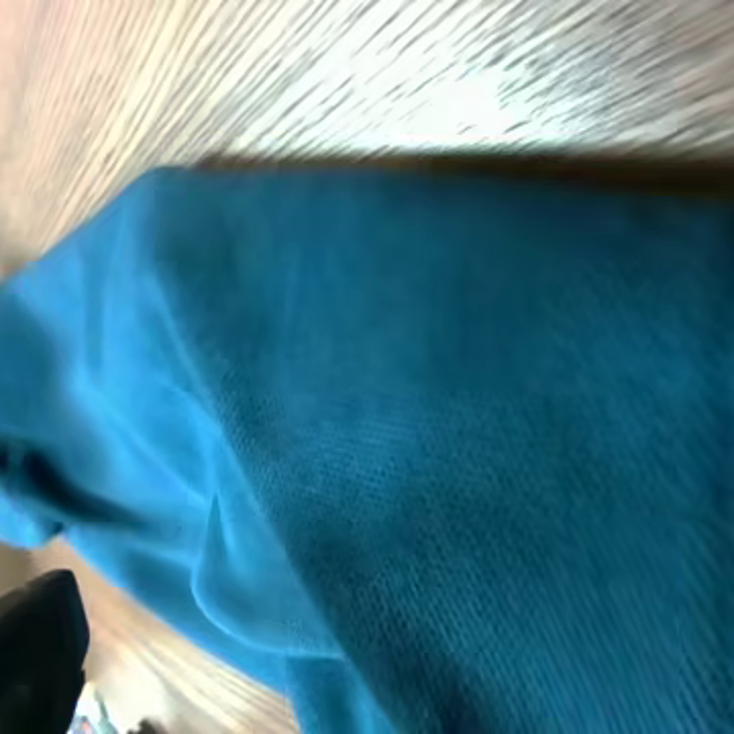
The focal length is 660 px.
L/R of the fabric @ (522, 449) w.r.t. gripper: Right.
